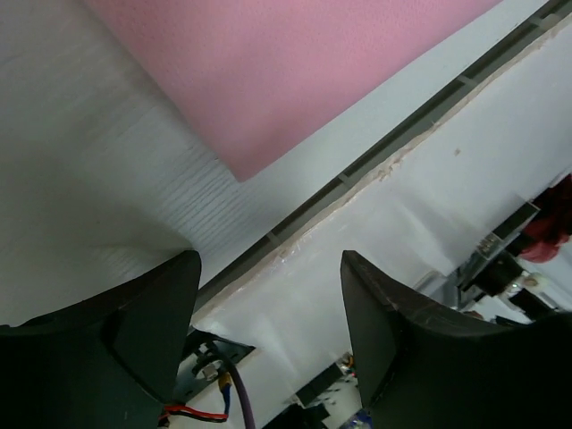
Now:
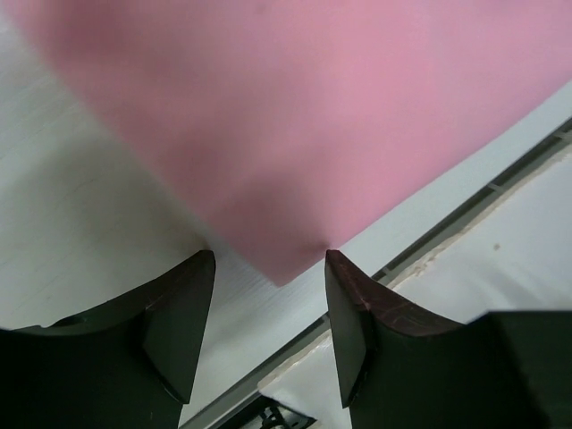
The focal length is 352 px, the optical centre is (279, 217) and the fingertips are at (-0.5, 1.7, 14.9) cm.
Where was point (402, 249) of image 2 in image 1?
[367, 149]
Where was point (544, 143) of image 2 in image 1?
[518, 31]
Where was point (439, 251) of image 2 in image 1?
[406, 152]
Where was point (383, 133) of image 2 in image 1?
out of view
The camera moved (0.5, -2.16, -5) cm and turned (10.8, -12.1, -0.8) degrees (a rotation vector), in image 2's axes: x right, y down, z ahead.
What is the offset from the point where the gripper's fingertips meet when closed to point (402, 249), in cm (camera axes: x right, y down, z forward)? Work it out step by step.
Match in image 1: (367, 149)
Lens distortion: small
Corrected for the turn = (367, 149) rotated by (-10.8, 12.1, 0.8) degrees = (450, 216)
Disparity in x = 450 - 402 = 48 px
Pixels from centre = 450 - 279 = 171 px
Depth = (focal length * move right - pixels from centre * move ahead) / disparity = (352 * 0.5 - 171 * (-5)) / 48 = (176 - (-855)) / 48 = 1031 / 48 = 21.5 cm
Right of the camera = (x - centre x) * depth / focal length = (402 - 279) * 21.5 / 352 = 7.5 cm
Down from the camera = (y - centre y) * depth / focal length = (249 - 217) * 21.5 / 352 = 2.0 cm
Offset = (right, down, depth) - fingertips = (7.5, 2.0, 21.5) - (-0.5, 1.7, 14.9) = (8.0, 0.3, 6.6) cm
Between the fingers? no
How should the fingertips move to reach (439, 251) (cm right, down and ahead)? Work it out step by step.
Match in image 1: (406, 152)
Lens distortion: small
Corrected for the turn = (406, 152) rotated by (-10.8, 12.1, 0.8) degrees = (496, 218)
Disparity in x = 496 - 439 = 57 px
Pixels from centre = 496 - 279 = 217 px
Depth = (focal length * move right - pixels from centre * move ahead) / disparity = (352 * 0.5 - 217 * (-5)) / 57 = (176 - (-1085)) / 57 = 1261 / 57 = 22.1 cm
Right of the camera = (x - centre x) * depth / focal length = (439 - 279) * 22.1 / 352 = 10.0 cm
Down from the camera = (y - centre y) * depth / focal length = (251 - 217) * 22.1 / 352 = 2.1 cm
Offset = (right, down, depth) - fingertips = (10.0, 2.1, 22.1) - (-0.5, 1.7, 14.9) = (10.5, 0.4, 7.2) cm
Between the fingers? no
